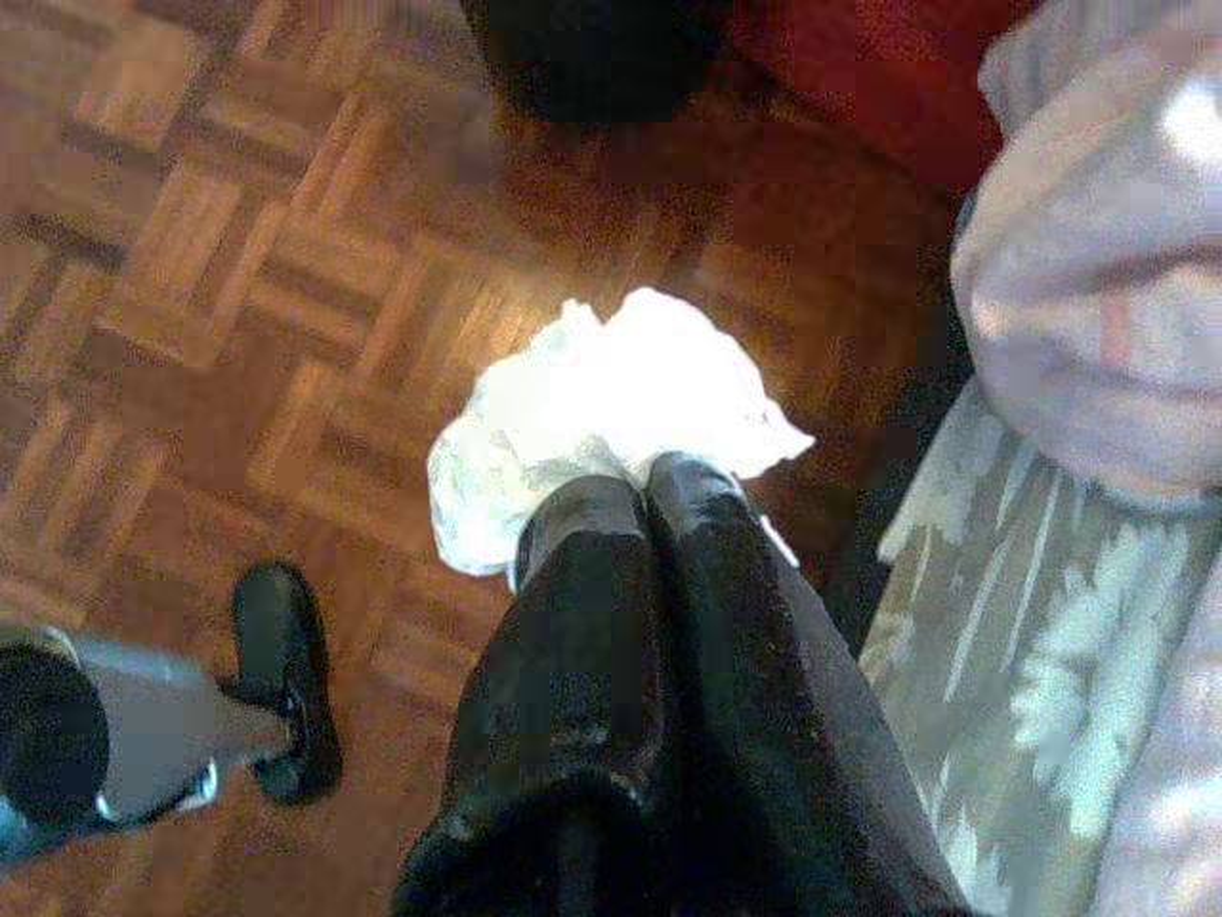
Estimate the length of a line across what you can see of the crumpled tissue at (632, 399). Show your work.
Actual size ≈ 5.3 cm
Endpoints: (428, 475), (746, 357)
Size in the image = √((746 − 428)² + (475 − 357)²) = 339 px
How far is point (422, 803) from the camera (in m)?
0.653
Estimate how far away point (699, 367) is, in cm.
11.0
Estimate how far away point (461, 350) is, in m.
0.681
